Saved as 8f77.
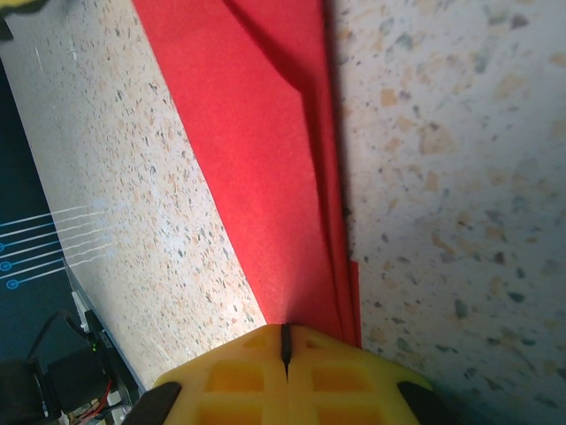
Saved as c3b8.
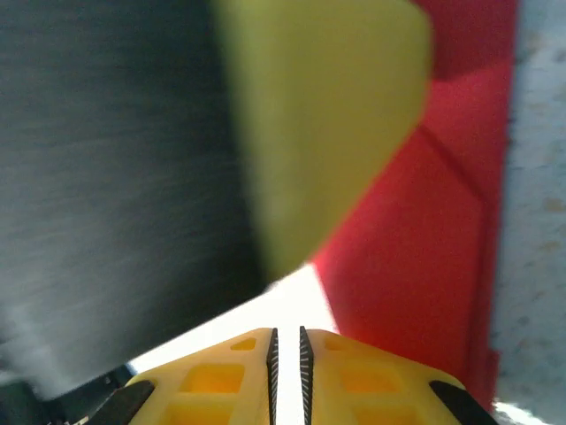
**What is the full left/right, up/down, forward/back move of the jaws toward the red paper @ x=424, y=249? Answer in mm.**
30 right, 32 up, 3 back

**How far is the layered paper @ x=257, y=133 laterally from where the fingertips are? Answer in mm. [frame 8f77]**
7 left

